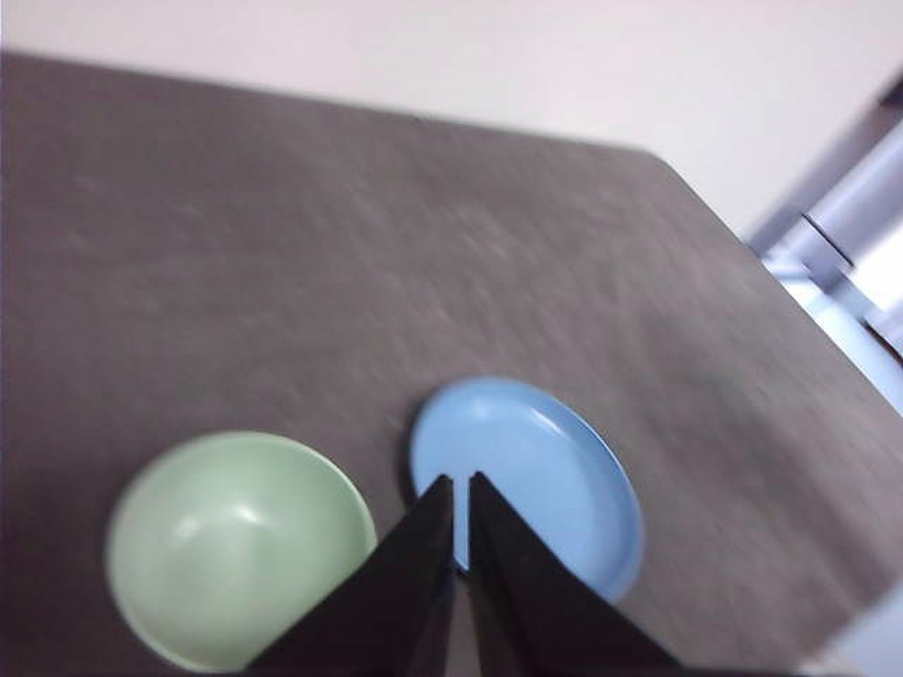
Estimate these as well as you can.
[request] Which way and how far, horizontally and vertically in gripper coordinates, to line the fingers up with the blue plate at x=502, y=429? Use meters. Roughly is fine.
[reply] 0.03 to the right, 0.19 down
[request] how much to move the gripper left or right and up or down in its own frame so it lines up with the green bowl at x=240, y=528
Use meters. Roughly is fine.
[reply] 0.14 to the left, 0.18 down
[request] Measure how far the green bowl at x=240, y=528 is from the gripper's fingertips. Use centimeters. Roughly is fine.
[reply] 32
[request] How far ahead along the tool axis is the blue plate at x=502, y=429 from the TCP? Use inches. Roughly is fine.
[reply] 15
